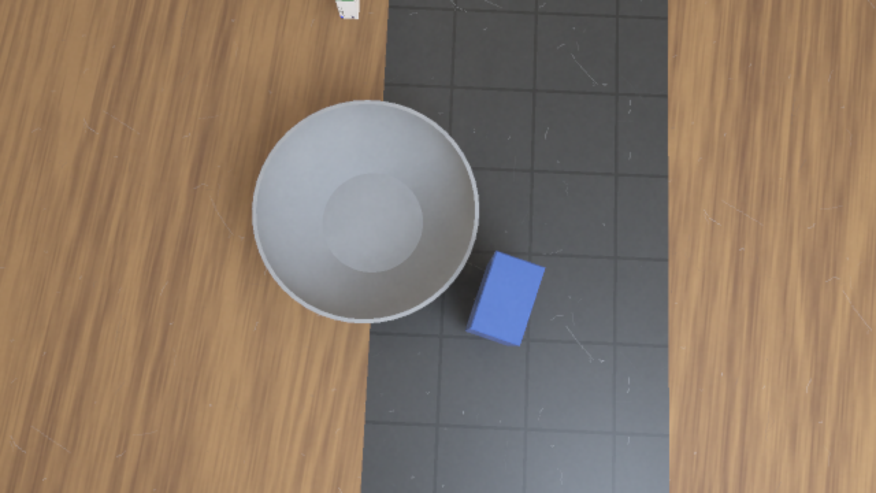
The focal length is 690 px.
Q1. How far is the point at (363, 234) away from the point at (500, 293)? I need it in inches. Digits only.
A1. 5

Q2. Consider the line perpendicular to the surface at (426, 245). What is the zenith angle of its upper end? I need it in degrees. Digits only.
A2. 40

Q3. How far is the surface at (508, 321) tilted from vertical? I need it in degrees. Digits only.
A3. 90

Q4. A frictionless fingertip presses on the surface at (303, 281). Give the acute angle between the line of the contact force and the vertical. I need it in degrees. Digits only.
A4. 57

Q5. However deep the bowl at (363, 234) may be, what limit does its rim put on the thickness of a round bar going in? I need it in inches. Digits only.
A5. 5

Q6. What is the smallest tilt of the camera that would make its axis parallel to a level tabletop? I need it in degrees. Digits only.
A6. 82

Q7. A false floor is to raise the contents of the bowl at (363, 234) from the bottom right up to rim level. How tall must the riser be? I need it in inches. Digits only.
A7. 2

